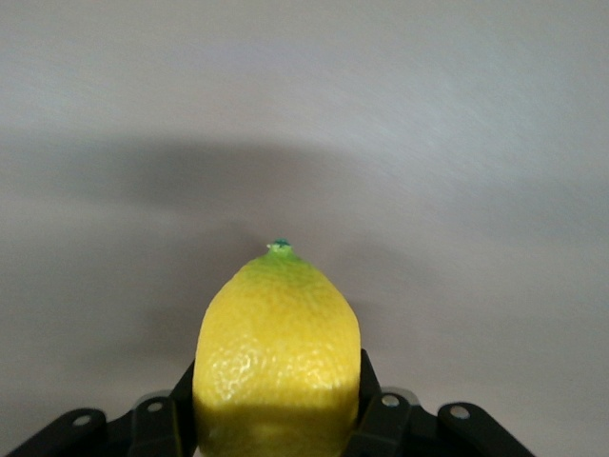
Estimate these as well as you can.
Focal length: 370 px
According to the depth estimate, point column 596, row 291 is 194 mm from the camera.
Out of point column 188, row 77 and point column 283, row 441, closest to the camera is point column 283, row 441.
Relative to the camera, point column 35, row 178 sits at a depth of 189 mm.
